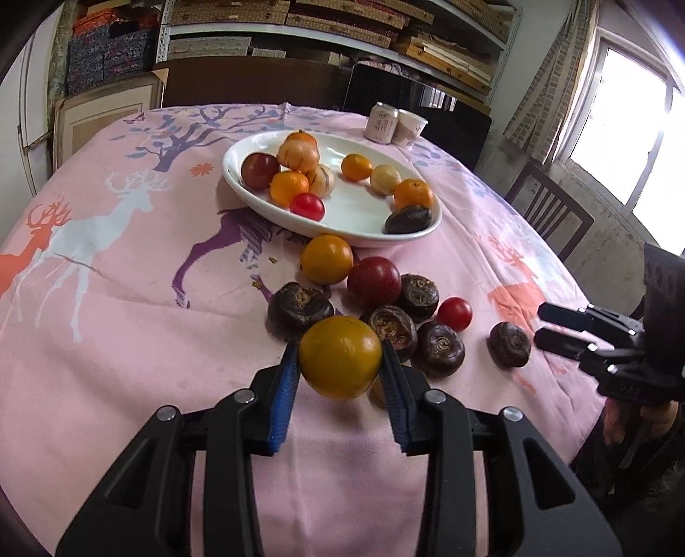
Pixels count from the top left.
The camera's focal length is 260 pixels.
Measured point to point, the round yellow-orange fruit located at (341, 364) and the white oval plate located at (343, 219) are 7.4 inches apart.
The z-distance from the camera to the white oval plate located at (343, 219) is 10.2 inches.
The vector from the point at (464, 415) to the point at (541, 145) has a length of 62.8 inches.
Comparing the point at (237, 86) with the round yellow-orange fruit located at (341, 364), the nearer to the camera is the round yellow-orange fruit located at (341, 364).
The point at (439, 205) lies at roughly 11.3 inches from the camera.
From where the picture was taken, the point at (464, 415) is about 2.6 inches away.
